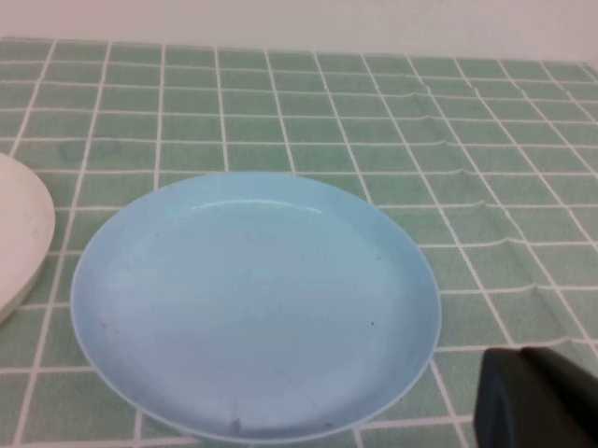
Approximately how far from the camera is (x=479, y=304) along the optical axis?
328 millimetres

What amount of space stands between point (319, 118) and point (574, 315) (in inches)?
9.16

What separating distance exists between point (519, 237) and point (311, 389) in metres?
0.193

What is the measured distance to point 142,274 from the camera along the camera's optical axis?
307mm

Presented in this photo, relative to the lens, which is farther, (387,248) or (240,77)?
(240,77)

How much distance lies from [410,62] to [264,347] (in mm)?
364

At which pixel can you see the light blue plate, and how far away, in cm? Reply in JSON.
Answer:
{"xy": [253, 302], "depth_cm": 30.4}

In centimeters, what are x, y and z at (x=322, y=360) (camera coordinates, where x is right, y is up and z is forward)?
(1.6, -6.5, 28.2)

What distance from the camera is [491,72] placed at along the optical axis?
1.805 ft

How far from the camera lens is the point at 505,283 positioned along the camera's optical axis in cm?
34.4

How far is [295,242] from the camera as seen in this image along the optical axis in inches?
13.42

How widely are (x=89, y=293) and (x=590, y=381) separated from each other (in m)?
0.239

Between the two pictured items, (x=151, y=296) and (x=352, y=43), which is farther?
(x=352, y=43)

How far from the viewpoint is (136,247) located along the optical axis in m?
0.318

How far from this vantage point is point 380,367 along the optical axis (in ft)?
0.921

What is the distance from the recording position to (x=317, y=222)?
35.5 centimetres

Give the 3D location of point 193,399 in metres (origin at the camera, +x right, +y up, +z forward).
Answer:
(-0.044, -0.077, 0.257)

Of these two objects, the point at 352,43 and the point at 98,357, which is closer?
the point at 98,357
